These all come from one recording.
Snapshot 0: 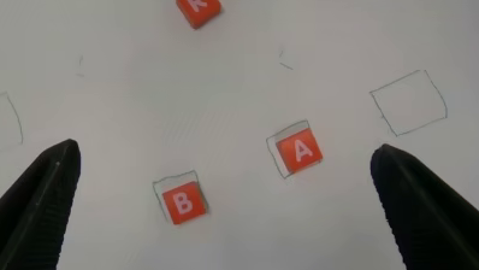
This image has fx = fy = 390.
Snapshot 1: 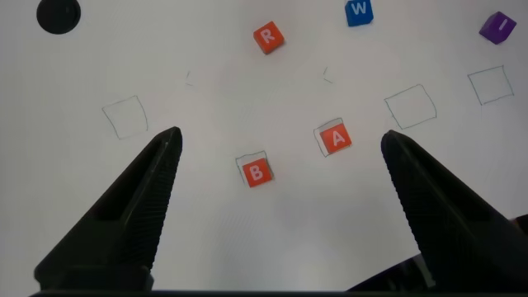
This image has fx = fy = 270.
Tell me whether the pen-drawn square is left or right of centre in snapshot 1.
Right
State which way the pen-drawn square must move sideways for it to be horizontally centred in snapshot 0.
Left
